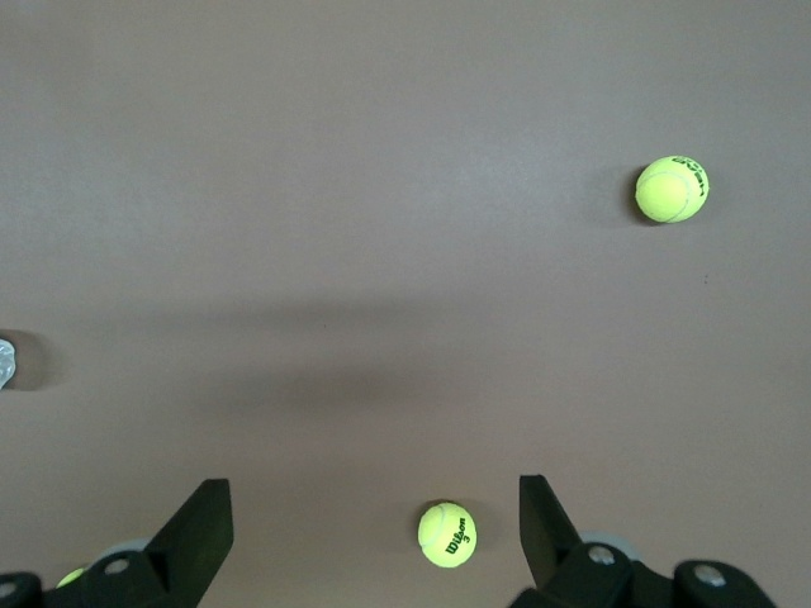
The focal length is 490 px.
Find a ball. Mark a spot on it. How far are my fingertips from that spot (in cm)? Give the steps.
Where the fingertips would meet: at (375, 484), depth ≈ 16.4 cm
Ball: at (446, 533), depth ≈ 54.7 cm
Forward = object depth - fingertip depth = 54.7 - 16.4 = 38.3 cm
Right of the fingertips ≈ 5.4 cm
Down from the fingertips ≈ 19.6 cm
Straight-line distance = sqrt(forward^2 + right^2 + down^2) = sqrt(38.3^2 + 5.4^2 + 19.6^2) = 43.4 cm
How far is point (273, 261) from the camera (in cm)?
56.4
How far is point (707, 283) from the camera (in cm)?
54.5
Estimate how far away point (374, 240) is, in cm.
55.6
